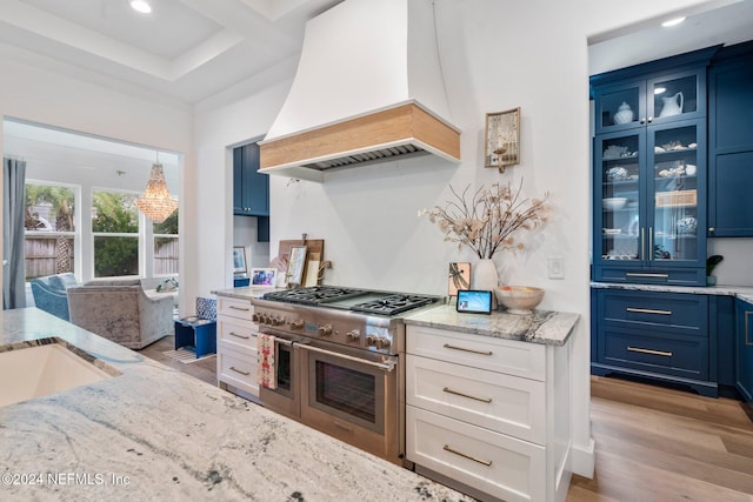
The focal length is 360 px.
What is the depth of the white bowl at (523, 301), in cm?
191.2
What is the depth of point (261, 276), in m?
3.248
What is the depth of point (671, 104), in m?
3.164
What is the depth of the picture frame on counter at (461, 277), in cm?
223.2
